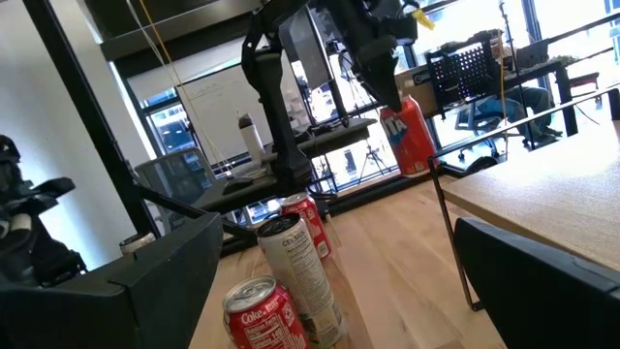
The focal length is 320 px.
the red cola can located at 403,124 left-right relation to gripper	right
gripper advance to level with the red cola can located at 403,124	39 centimeters
